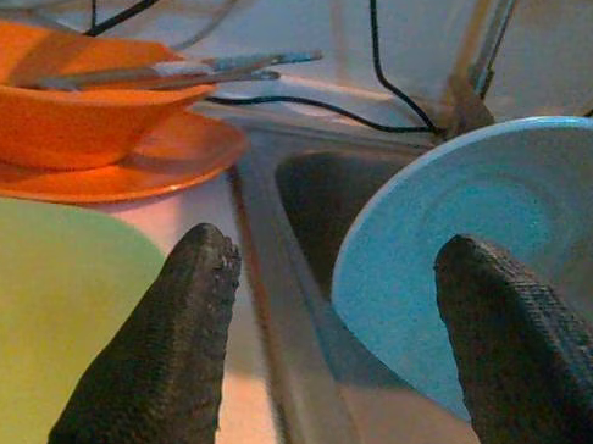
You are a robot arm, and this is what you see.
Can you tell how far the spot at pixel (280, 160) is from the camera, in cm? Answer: Around 41.1cm
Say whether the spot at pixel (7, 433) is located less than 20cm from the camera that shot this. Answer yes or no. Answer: Yes
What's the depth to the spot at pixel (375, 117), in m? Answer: Around 0.552m
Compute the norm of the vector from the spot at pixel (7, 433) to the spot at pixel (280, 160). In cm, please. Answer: Around 30.6cm
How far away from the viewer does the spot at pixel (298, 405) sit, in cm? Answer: Around 16.6cm
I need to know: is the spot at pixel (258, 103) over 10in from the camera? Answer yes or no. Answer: Yes
